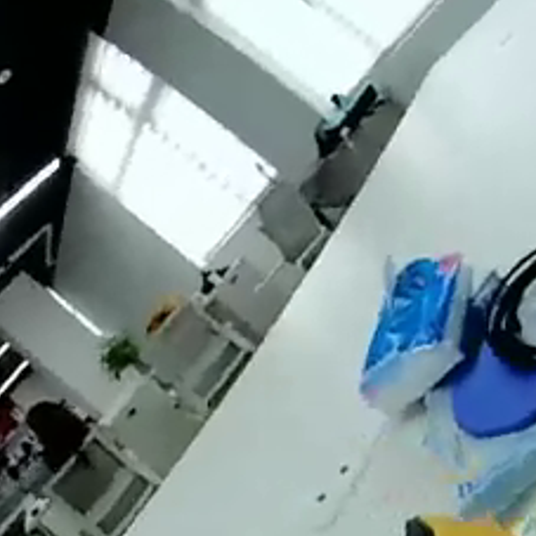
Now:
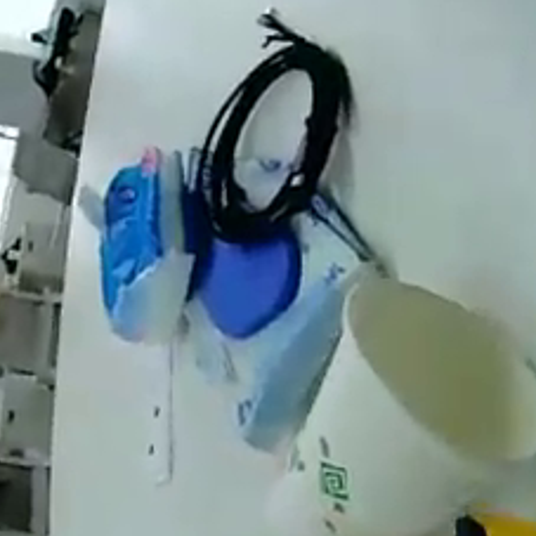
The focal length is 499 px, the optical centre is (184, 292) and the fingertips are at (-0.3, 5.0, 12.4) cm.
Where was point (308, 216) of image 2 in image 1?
out of view
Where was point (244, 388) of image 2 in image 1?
[469, 473]
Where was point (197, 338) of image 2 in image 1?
[431, 421]
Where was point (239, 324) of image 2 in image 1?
[480, 425]
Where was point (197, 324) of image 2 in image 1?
[435, 410]
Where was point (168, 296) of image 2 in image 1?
[421, 377]
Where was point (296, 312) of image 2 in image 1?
[533, 434]
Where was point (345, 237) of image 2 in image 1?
out of view
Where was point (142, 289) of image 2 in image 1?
[406, 361]
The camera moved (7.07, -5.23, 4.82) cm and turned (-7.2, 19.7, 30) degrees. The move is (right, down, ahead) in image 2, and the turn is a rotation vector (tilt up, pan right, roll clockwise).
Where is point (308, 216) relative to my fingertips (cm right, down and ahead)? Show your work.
Match in image 1: out of view, so can't triangulate
Depth: about 25.5 cm
Right of the camera: about 6.5 cm
Down from the camera: about -4.0 cm
Offset = (right, down, depth) - fingertips = (6.5, -4.0, 25.5) - (-0.3, 5.0, 12.4) = (6.8, -9.0, 13.1) cm
Between the fingers? no
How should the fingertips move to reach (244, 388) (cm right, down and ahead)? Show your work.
Match in image 1: (469, 473)
Lens distortion: noticeable, but triangulation still works here
Corrected for the turn = (469, 473) rotated by (7.2, -19.7, -30) degrees = (303, 288)
Disparity in y = 288 - 388 = -100 px
Pixels from centre = 288 - 292 = -4 px
Depth = (focal length * move down - pixels from centre * move ahead) / disparity = (499 * (-5.23) - (-4) * 4.82) / (-100) = (-2609.77 - (-19.28)) / (-100) = -2590.49 / (-100) = 25.9 cm
Right of the camera = (x - centre x) * depth / focal length = (244 - 184) * 25.9 / 499 = 3.1 cm
Down from the camera = (y - centre y) * depth / focal length = (388 - 292) * 25.9 / 499 = 5.0 cm
Offset = (right, down, depth) - fingertips = (3.1, 5.0, 25.9) - (-0.3, 5.0, 12.4) = (3.4, 0.0, 13.5) cm
Between the fingers? no
